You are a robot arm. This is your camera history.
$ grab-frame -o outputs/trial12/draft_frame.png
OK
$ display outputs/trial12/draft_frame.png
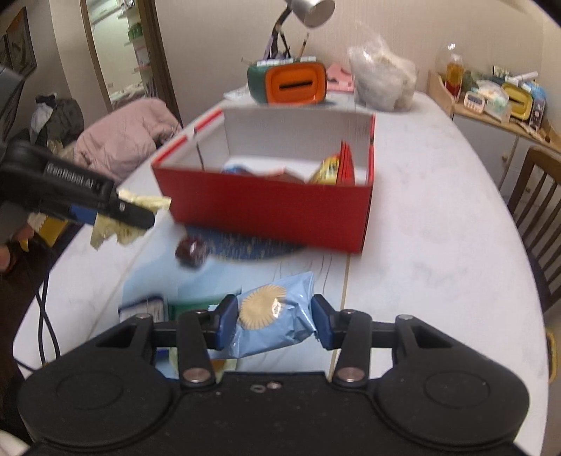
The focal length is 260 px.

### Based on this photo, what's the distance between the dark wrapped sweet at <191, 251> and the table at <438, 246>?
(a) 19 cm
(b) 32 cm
b

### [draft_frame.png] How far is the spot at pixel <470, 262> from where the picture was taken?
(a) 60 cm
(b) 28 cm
b

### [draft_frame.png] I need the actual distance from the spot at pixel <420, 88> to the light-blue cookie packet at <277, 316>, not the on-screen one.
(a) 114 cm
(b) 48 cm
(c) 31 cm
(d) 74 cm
a

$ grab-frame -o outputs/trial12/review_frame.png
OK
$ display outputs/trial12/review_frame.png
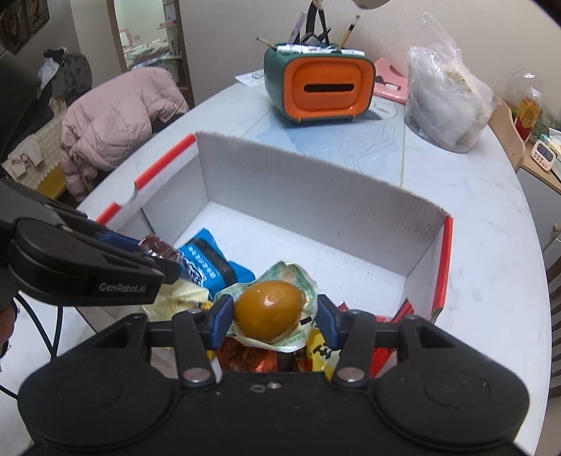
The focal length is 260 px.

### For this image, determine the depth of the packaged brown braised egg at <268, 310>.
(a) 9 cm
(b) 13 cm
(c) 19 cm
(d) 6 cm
b

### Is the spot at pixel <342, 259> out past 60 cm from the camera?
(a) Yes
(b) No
b

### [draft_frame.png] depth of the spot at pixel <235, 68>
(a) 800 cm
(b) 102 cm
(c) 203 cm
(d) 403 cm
b

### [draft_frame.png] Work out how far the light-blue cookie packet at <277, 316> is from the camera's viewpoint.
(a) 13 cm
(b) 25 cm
a

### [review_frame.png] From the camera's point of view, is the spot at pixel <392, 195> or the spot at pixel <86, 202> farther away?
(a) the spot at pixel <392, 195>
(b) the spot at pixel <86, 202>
b

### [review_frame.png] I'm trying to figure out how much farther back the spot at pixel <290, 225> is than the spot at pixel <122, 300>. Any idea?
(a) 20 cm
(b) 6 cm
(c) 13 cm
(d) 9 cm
a

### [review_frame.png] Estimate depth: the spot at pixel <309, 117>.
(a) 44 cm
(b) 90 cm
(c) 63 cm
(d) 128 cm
a

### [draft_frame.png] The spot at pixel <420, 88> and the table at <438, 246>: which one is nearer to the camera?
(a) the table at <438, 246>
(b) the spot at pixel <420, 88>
a

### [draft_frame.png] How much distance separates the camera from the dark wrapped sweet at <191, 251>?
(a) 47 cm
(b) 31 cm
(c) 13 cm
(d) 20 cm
b

